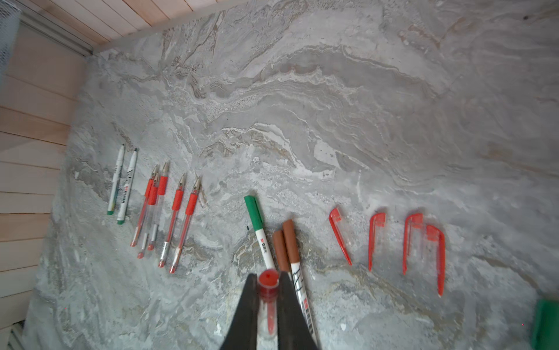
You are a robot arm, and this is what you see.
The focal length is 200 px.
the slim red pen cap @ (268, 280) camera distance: 84 mm
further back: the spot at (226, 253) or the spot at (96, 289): The spot at (96, 289)
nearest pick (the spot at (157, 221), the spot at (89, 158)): The spot at (157, 221)
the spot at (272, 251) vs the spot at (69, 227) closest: The spot at (272, 251)
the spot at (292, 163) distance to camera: 234 mm
